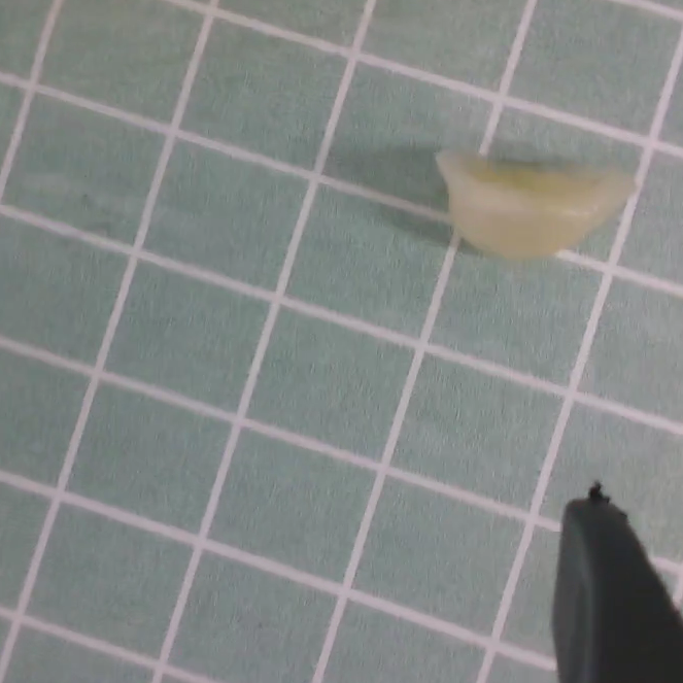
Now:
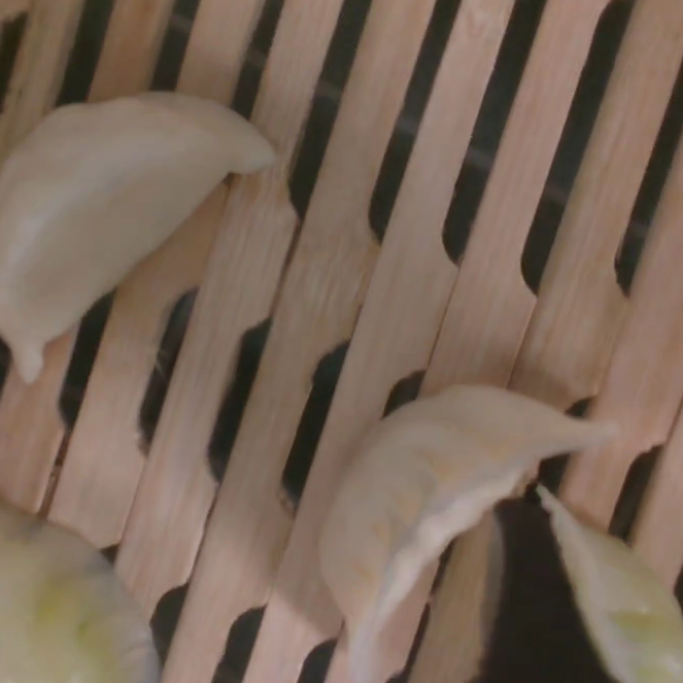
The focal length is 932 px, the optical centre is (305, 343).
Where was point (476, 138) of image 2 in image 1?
out of view
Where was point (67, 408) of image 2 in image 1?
out of view
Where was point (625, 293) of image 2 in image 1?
out of view
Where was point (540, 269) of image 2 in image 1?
out of view
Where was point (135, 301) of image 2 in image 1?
out of view
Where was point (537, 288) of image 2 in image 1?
out of view
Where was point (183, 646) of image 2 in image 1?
out of view
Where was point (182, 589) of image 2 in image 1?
out of view
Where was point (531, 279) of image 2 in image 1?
out of view
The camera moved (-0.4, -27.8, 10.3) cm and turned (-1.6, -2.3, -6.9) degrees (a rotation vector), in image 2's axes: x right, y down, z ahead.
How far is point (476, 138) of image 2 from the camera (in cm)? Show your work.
Same point in image 1: out of view, so can't triangulate
Depth ≈ 16.3 cm
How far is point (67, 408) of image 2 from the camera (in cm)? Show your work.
Same point in image 1: out of view, so can't triangulate
Depth ≈ 17.0 cm
